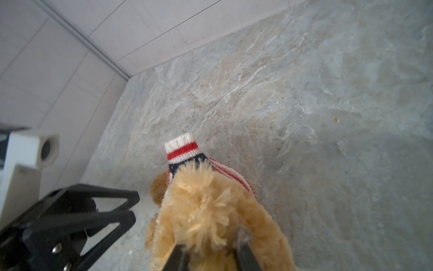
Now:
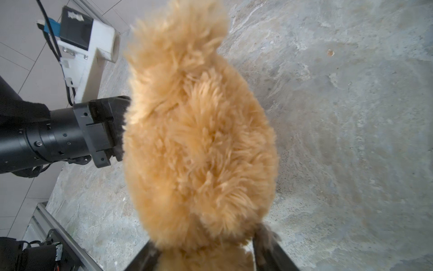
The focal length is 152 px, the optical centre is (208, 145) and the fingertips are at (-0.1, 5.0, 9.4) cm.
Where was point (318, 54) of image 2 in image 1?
[323, 120]
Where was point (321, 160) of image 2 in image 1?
[339, 234]
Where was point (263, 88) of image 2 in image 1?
[272, 147]
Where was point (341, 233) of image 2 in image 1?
out of view
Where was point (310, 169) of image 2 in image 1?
[329, 242]
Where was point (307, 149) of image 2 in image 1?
[323, 219]
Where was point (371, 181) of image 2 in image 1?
[396, 265]
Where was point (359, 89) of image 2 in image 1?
[369, 160]
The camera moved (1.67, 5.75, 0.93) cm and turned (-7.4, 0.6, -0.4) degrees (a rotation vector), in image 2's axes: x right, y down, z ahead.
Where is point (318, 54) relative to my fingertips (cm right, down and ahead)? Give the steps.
Same point in image 1: (323, 120)
Lens distortion: small, but non-square pixels can throw off triangulation
Depth by eye ~ 22.1 cm
Right of the camera ~ 16.0 cm
Down from the camera ~ -12.4 cm
Offset = (right, down, depth) - fingertips = (16.0, -12.4, 22.1) - (-0.1, 5.0, 9.4) = (16.1, -17.4, 12.7) cm
Would the fingertips close on that exact spot? no
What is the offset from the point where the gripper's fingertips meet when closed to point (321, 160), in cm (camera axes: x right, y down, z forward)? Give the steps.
Same point in image 1: (339, 234)
Lens distortion: small, but non-square pixels can throw off triangulation
Depth by eye ~ 18.3 cm
Right of the camera = (x - centre x) * depth / focal length = (321 - 208) * 18.3 / 152 = 13.6 cm
Down from the camera = (y - centre y) * depth / focal length = (160 - 145) * 18.3 / 152 = 1.8 cm
Offset = (right, down, depth) - fingertips = (13.6, 1.8, 18.3) - (-0.1, 5.0, 9.4) = (13.7, -3.2, 8.9) cm
Would the fingertips close on that exact spot? no
